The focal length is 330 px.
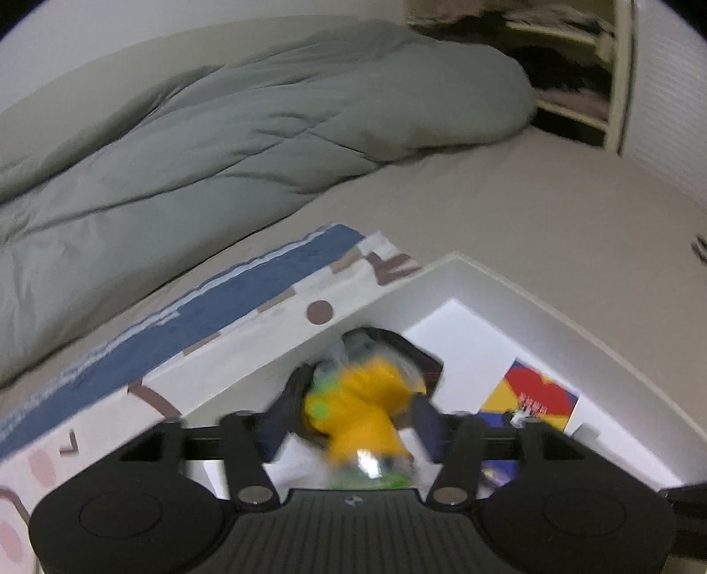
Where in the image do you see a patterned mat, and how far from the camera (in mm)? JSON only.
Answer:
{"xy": [248, 292], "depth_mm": 320}

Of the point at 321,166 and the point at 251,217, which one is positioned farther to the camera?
the point at 321,166

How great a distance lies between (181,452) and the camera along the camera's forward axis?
0.249ft

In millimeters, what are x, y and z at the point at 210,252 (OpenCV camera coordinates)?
(-186, -91, 393)

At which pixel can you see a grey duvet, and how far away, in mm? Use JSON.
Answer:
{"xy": [248, 128], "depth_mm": 393}

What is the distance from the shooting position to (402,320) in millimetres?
262

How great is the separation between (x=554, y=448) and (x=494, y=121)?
0.791m

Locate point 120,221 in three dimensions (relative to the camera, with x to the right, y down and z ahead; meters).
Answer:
(-0.294, -0.128, 0.325)

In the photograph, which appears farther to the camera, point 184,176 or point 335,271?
point 184,176

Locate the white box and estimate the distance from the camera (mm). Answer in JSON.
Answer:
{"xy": [548, 309], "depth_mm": 215}

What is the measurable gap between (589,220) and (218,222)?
0.556 meters

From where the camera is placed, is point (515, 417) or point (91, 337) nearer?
point (515, 417)

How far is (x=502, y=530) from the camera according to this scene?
4.8 cm

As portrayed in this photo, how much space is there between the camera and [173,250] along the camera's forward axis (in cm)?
35.7

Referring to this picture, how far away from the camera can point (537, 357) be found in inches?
9.42

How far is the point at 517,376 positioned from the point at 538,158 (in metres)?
0.653

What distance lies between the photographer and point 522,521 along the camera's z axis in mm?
49

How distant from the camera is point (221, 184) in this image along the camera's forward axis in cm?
38.9

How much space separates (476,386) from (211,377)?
0.201 m

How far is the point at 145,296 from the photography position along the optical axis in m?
0.358

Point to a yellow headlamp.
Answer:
[358, 406]
